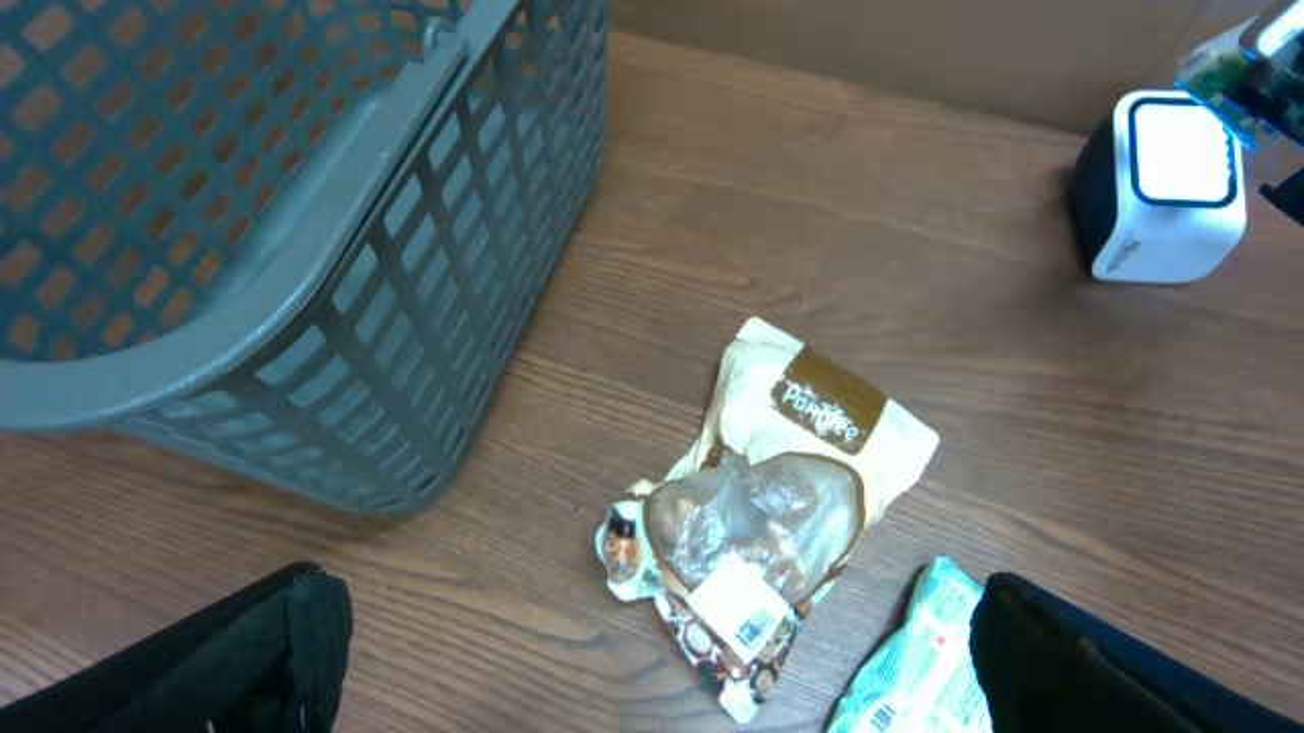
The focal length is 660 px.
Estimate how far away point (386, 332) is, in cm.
26.7
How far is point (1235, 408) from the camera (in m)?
0.464
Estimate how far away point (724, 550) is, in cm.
38.3
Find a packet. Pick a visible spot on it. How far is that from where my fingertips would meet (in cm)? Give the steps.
Where the fingertips would meet: pixel (648, 602), depth ≈ 9.5 cm
Packet: pixel (722, 540), depth ≈ 38.6 cm
Ahead = object depth - fingertip depth = 38.6 - 9.5 = 29.1 cm
Right of the fingertips ≈ 4.0 cm
Down from the fingertips ≈ 6.7 cm
Distance = √(ahead² + right² + down²) = √(29.1² + 4.0² + 6.7²) = 30.1 cm
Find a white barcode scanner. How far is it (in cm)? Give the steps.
Pixel: (1156, 174)
Edges: (1159, 92), (1159, 282)
Size in pixels = 282 - 92 = 190 px
Physical size ≈ 13.9 cm
Depth = focal length · physical size / size in pixels = 660 · 13.9 / 190 = 48.3 cm
